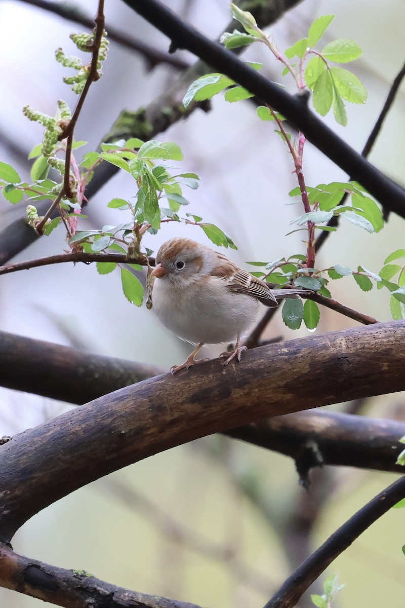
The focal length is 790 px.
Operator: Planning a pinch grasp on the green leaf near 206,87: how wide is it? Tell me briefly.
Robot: 1.2 cm, roughly.
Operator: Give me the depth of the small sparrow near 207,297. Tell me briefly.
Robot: I'd estimate 45.9 cm.
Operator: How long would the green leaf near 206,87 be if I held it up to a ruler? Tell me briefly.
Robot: About 2.6 cm.
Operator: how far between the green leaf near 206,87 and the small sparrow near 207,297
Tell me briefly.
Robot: 11.9 cm or so.
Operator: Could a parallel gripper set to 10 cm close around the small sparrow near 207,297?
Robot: Yes
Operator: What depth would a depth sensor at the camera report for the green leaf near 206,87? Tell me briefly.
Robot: 40.9 cm from the camera.
